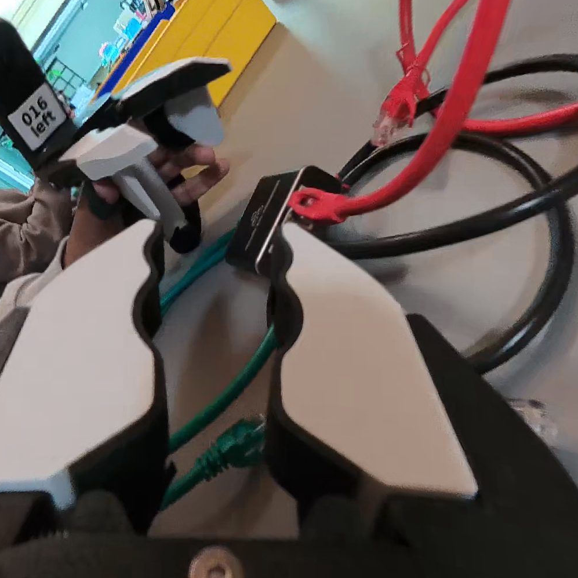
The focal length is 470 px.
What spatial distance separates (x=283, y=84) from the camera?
0.423 metres

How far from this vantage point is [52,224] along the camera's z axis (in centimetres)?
99.1

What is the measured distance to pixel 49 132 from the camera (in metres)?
0.311

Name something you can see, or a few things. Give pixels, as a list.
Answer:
- switch (266, 215)
- black cord (562, 252)

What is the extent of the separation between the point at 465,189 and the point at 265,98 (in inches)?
11.82

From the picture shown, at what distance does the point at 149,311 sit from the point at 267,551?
5.8cm

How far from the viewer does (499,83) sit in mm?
212

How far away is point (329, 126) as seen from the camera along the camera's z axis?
31.1 cm

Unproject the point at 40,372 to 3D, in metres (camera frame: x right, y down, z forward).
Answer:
(-0.043, 0.014, 0.075)

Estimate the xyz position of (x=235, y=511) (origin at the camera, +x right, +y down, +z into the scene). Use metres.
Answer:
(-0.024, 0.087, 0.192)

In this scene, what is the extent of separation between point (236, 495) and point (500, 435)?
14.3cm

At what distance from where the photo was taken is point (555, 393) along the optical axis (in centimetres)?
13.6

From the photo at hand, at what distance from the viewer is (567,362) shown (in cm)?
13.8

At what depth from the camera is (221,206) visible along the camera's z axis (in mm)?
377
